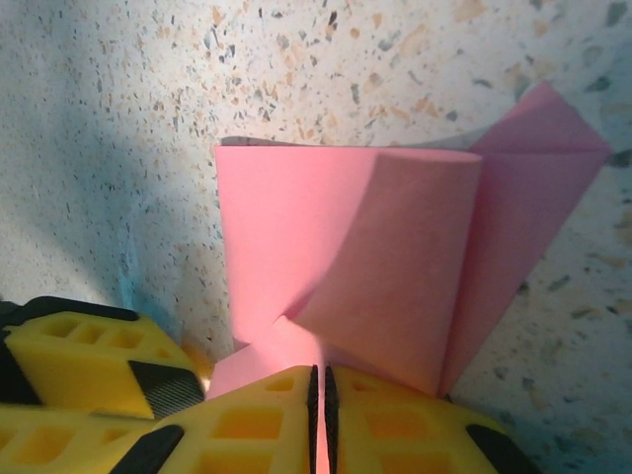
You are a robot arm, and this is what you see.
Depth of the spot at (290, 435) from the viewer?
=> ~6.1 cm
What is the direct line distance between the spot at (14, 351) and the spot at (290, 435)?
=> ~10.9 cm
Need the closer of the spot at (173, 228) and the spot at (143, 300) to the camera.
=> The spot at (173, 228)
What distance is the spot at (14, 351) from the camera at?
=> ~12.0 cm
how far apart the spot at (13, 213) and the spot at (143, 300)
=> ~21.4 cm
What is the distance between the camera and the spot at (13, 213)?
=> ~29.5 cm
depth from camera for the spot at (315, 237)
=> ~8.5 cm
